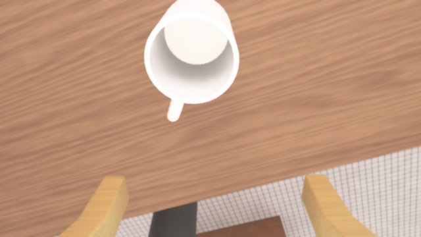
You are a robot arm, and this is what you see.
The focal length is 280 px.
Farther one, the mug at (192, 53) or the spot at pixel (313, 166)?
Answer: the spot at pixel (313, 166)
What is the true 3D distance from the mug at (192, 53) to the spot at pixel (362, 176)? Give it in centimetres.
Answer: 161.5 centimetres
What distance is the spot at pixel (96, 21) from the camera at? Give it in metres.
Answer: 0.268 metres
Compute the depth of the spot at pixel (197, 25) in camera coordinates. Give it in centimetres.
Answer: 26.7 centimetres
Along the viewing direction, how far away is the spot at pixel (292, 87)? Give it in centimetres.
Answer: 30.3 centimetres
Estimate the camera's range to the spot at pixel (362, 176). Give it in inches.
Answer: 62.5 inches
